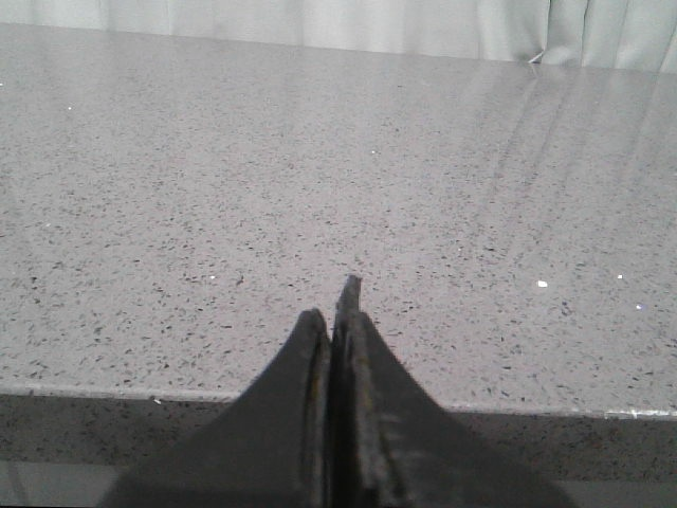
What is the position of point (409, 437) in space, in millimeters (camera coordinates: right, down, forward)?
(9, 27, 69)

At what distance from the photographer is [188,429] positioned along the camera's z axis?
189 millimetres

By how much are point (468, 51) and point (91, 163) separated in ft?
1.899

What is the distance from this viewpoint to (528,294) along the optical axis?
25.0cm

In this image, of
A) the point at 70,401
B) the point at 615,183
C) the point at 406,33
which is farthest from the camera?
the point at 406,33

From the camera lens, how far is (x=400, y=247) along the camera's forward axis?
281mm

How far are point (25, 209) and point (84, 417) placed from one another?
153 mm

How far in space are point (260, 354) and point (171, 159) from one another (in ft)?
0.674

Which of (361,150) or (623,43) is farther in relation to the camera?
(623,43)

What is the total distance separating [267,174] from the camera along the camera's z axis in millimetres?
350

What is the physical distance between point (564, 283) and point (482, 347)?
7.4 centimetres

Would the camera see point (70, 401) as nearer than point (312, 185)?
Yes

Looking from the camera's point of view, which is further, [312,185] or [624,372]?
[312,185]

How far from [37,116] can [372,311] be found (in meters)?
0.336

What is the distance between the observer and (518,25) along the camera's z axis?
2.418 ft

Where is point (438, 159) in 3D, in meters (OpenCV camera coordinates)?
(0.076, -0.055, 0.399)

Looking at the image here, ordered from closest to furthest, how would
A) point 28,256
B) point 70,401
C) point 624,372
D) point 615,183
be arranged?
point 70,401
point 624,372
point 28,256
point 615,183

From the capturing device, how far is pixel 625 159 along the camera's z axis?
427 mm

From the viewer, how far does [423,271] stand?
0.261 metres

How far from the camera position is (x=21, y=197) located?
0.299 meters

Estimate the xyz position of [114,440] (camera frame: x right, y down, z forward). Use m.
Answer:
(-0.081, 0.076, 0.189)

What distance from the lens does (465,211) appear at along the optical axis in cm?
32.5

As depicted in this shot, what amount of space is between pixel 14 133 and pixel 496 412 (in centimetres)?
37.5
